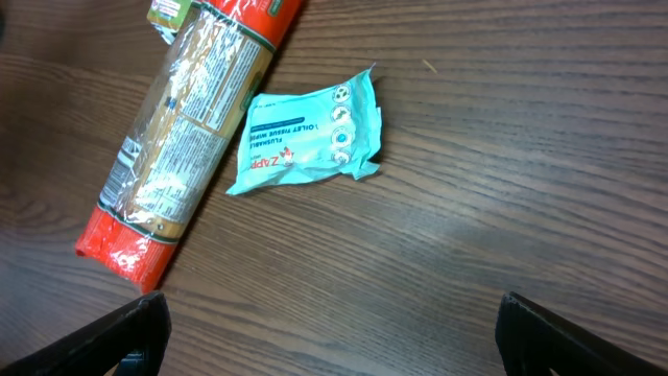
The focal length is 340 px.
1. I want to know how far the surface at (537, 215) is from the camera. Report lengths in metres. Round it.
approx. 0.21 m
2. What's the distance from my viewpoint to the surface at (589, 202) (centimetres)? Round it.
approx. 20 cm
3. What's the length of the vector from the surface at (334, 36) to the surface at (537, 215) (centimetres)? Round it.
approx. 20 cm
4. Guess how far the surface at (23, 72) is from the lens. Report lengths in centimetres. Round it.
approx. 43 cm
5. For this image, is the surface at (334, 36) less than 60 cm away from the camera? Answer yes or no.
yes
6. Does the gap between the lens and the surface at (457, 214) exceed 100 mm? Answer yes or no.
yes
